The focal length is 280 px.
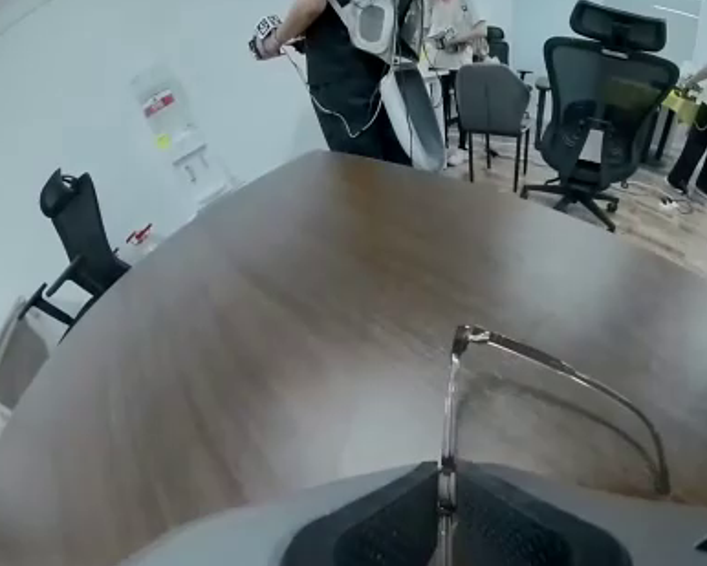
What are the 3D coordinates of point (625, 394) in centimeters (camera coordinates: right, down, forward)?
(16.8, 6.8, 11.0)

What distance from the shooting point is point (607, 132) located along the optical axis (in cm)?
80.5

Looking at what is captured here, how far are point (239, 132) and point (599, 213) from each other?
236.1 centimetres

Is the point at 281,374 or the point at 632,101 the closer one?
the point at 281,374

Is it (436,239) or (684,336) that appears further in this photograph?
(436,239)

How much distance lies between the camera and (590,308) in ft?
0.533

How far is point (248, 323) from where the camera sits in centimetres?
26.6

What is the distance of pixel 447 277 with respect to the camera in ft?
0.758

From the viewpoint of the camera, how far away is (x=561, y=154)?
40.09 inches

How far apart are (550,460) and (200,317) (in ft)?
1.098

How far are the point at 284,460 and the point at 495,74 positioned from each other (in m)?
1.768

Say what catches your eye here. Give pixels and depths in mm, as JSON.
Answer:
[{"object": "black chair", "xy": [605, 90], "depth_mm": 695}]

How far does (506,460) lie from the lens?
11.7cm

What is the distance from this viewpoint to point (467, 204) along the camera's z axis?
0.307m

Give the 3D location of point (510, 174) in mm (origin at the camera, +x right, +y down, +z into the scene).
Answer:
(1126, -872, 1852)

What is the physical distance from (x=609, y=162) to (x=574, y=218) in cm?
117.8

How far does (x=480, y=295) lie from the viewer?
0.206m

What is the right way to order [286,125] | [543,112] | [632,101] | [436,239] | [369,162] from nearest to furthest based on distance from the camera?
1. [436,239]
2. [369,162]
3. [632,101]
4. [543,112]
5. [286,125]
